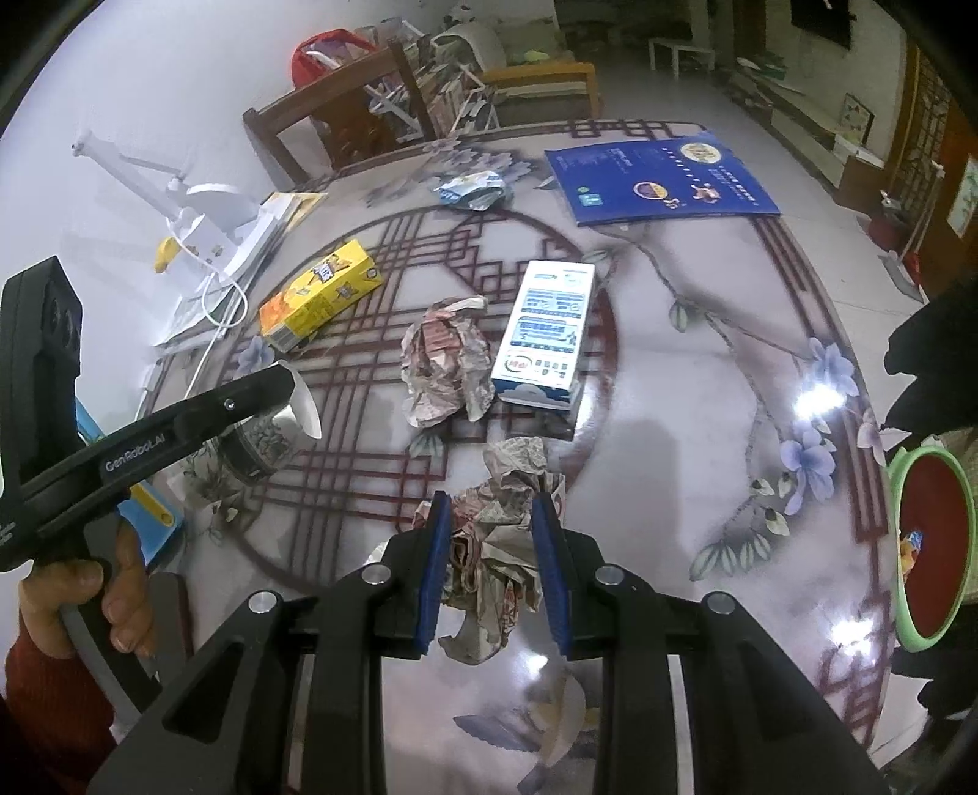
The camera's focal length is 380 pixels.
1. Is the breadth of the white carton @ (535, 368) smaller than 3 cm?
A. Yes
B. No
B
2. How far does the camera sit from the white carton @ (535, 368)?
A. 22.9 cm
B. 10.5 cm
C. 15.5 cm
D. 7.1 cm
A
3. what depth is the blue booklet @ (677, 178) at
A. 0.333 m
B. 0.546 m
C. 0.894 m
A
